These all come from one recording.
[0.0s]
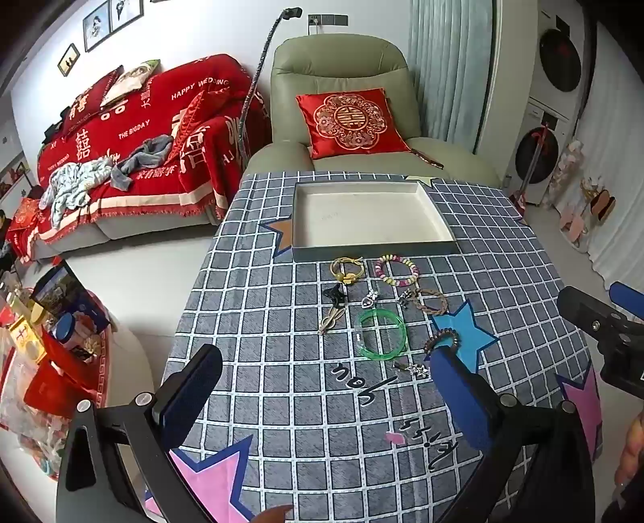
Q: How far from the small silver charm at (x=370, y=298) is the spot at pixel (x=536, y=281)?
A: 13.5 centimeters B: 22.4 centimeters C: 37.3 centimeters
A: C
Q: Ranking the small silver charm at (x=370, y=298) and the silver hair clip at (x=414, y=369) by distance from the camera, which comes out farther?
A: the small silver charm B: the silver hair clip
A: A
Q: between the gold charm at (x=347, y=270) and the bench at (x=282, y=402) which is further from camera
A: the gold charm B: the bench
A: A
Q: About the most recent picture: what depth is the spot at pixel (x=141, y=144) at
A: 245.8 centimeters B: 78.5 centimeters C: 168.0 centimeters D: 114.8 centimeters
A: D
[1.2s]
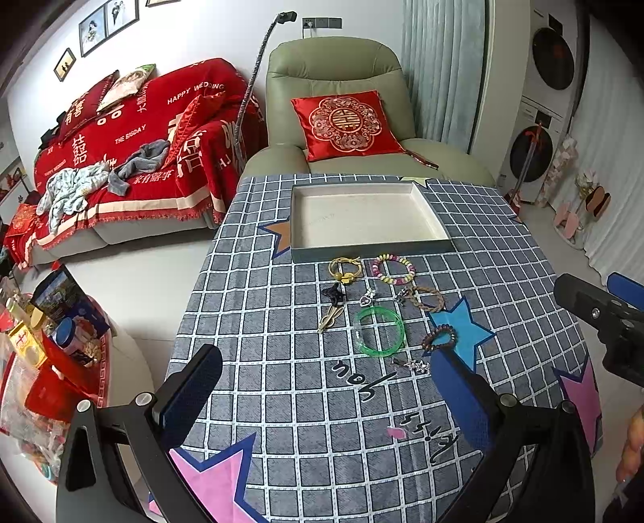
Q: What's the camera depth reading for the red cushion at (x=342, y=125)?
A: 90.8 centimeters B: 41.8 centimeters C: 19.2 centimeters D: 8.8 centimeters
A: A
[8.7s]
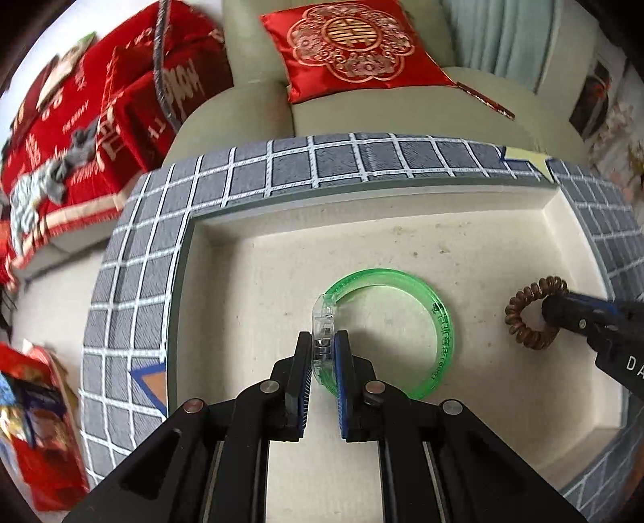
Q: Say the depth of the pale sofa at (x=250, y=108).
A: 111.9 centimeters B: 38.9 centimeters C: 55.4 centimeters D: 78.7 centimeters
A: B
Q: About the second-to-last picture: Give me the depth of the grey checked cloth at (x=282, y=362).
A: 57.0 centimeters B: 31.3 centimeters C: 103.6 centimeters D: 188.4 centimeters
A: B
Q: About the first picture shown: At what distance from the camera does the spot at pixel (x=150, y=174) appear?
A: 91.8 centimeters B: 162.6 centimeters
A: A
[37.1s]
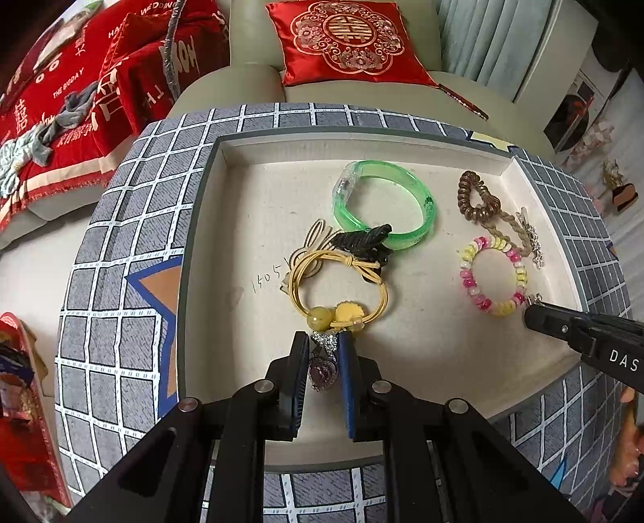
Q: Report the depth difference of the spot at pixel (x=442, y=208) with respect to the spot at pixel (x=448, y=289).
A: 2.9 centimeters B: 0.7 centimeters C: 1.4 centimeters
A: A
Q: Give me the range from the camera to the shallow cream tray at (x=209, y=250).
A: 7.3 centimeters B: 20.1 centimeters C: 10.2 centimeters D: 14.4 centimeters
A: D
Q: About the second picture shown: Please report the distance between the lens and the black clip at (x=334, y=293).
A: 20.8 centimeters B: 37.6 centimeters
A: B
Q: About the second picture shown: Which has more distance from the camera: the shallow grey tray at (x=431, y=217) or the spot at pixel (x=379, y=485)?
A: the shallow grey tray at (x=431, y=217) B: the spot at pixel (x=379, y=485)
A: A
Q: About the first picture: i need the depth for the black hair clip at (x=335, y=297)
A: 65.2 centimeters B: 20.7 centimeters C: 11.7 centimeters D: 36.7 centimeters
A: D
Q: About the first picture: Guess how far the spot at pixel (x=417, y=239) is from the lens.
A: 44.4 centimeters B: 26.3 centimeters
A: A
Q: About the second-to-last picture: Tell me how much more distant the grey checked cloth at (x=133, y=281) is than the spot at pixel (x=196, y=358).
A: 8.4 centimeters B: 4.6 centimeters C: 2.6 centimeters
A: B
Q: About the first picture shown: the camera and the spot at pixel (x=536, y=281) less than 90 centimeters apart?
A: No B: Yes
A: B
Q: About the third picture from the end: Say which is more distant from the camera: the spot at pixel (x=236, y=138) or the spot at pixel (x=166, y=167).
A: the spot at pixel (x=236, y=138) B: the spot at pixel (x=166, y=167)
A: B
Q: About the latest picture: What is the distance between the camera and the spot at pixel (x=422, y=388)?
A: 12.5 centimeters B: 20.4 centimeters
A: A
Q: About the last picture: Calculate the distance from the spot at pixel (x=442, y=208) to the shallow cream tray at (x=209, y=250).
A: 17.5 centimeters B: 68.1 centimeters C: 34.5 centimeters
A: A
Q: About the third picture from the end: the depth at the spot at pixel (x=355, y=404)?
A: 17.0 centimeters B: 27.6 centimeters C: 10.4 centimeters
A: B
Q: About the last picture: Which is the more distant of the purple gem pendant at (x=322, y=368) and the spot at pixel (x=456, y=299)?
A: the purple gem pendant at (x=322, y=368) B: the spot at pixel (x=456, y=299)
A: B
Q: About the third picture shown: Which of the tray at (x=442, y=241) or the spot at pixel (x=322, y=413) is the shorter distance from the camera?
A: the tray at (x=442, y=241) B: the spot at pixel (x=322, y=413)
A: B
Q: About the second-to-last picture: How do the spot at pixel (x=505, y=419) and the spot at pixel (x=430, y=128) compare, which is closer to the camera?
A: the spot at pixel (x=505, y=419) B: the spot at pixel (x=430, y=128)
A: A
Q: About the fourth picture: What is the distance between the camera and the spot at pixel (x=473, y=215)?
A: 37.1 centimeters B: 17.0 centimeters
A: B
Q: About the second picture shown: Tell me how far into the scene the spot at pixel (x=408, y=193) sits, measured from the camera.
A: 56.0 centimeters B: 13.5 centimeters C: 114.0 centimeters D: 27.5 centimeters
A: A
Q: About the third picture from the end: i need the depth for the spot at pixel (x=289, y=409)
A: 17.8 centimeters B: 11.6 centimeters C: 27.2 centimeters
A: C
